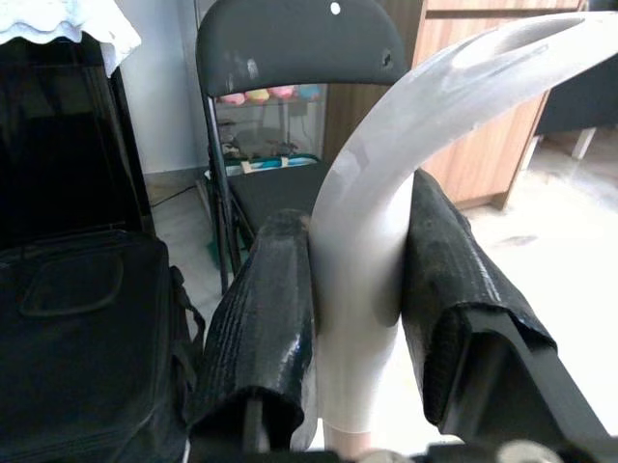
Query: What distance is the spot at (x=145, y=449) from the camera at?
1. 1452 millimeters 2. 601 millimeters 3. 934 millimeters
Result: 2.
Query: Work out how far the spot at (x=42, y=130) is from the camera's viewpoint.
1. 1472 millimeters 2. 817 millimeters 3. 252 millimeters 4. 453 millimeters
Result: 2.
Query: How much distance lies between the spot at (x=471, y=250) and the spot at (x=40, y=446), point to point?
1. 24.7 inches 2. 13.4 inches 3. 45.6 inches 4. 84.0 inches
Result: 1.
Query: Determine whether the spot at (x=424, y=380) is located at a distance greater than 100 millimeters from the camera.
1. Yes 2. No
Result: 2.
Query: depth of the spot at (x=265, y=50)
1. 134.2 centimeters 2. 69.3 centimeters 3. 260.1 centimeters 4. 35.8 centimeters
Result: 2.
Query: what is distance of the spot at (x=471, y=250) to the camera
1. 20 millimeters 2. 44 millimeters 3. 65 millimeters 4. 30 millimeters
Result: 3.
